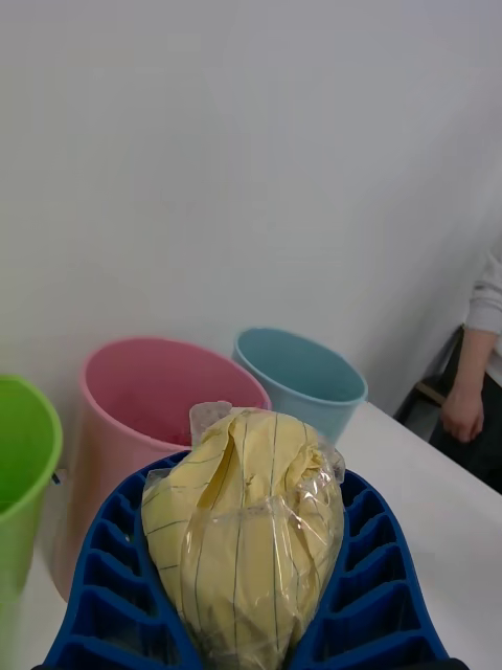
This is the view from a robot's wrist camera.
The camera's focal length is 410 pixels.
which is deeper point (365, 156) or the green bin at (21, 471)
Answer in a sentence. That would be point (365, 156).
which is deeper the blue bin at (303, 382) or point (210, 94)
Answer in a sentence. That would be the blue bin at (303, 382).
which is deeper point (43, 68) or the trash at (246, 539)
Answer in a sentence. That would be point (43, 68).
